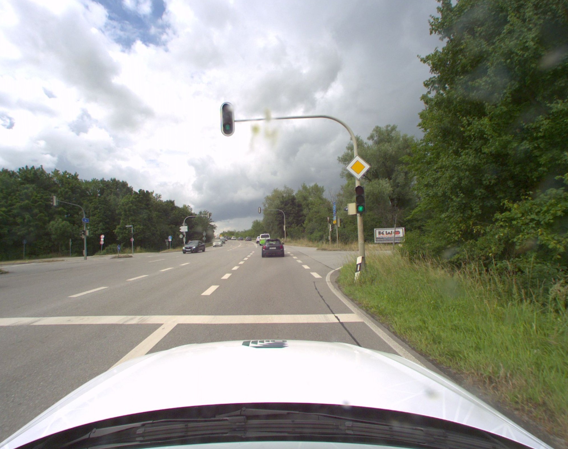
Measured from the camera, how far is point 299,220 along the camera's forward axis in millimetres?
59571

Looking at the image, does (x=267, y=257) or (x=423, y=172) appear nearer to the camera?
(x=423, y=172)

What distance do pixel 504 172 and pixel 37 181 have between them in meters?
63.5

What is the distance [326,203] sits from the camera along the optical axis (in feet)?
226

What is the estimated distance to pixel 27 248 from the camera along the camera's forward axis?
128 ft

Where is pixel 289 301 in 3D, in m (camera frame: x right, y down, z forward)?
(0.11, 1.84, 6.54)

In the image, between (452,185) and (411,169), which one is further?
(411,169)

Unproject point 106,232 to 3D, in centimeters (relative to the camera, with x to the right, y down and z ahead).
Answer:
(-3159, 147, 4594)

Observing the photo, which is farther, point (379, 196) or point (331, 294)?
point (379, 196)

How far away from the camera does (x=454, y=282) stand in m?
6.61

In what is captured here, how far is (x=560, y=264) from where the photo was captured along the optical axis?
21.8 feet

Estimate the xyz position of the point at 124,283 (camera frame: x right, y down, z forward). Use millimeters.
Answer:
(-5726, 2084, 9211)

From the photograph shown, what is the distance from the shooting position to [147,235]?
45.3 m

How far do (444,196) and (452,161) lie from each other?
1.32m

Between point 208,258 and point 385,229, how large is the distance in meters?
23.5

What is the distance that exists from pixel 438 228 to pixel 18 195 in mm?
54573

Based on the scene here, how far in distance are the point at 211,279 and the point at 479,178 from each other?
30.8ft

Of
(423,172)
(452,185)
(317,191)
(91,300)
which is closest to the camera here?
(91,300)

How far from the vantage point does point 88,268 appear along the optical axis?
15.7 m

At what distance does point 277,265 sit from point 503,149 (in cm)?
1041

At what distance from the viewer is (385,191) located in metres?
38.9

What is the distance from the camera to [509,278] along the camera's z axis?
23.8ft

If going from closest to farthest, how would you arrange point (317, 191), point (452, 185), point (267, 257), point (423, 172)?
point (452, 185), point (423, 172), point (267, 257), point (317, 191)
